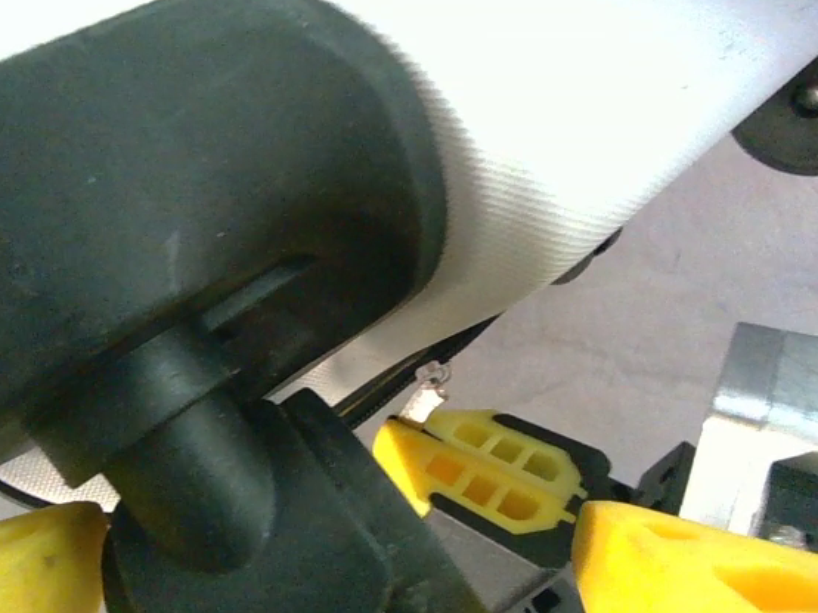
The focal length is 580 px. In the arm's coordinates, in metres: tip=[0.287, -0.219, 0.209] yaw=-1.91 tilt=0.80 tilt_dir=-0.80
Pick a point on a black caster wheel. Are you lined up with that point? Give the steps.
Black caster wheel: at (241, 551)
Where the gripper would land, going straight down: (342, 536)
Gap right in the image ≈ -0.022 m
Gap up in the image ≈ 0.001 m
Image right, in the arm's axes = (cos(yaw), sin(yaw)) = (cos(-1.91), sin(-1.91)) = (-0.333, -0.943)
Image up, in the arm's axes = (-sin(yaw), cos(yaw)) = (0.943, -0.333)
Move = gap right * image right + gap up * image up = -0.022 * (-0.333, -0.943) + 0.001 * (0.943, -0.333) = (0.008, 0.020) m
Target = tip + move = (0.287, -0.219) + (0.008, 0.020) = (0.295, -0.199) m
Length of the move = sqrt(0.008^2 + 0.020^2) = 0.022 m
Lined up (within 0.02 m)? 0.022 >= 0.02, so no
